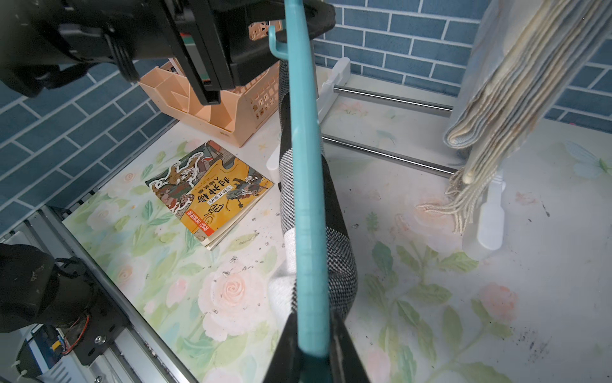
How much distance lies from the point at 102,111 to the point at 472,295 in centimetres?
83.7

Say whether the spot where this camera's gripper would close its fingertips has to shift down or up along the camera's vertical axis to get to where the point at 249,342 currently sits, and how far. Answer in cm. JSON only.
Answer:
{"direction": "down", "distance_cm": 14.1}

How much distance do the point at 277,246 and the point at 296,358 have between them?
31.5cm

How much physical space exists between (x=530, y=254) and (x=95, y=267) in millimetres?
742

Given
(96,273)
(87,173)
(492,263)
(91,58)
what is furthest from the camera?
(87,173)

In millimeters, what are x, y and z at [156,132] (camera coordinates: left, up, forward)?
(457, 185, 641)

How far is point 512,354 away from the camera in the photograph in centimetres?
27.0

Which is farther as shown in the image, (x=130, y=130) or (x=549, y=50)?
(x=130, y=130)

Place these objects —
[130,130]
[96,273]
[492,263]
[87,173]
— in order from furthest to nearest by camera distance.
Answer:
1. [130,130]
2. [87,173]
3. [96,273]
4. [492,263]

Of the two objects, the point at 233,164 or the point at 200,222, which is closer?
the point at 200,222

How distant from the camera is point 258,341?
0.307 metres

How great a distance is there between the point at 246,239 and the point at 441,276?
32.1 cm

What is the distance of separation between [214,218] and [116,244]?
0.703ft

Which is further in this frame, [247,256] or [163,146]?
[163,146]

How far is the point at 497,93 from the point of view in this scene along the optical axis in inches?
8.49

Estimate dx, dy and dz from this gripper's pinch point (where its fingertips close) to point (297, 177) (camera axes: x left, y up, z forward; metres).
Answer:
(0.004, 0.057, -0.025)

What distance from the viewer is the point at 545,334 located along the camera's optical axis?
27.7 cm

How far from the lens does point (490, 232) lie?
31.2cm

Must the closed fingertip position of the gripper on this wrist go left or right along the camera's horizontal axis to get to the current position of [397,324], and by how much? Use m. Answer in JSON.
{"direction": "right", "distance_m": 0.122}

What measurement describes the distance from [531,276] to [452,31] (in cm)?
46.9

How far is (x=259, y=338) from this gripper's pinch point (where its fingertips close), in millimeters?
263

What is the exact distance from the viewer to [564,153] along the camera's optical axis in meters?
0.410

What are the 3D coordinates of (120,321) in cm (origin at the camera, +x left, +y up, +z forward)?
(29.8, -18.0, 33.9)

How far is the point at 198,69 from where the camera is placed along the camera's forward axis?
131 millimetres

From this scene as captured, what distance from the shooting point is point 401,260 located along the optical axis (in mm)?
344

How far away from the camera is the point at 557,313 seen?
0.944 ft

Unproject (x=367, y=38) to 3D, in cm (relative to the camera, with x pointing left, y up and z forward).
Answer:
(-15.4, 39.3, 56.6)
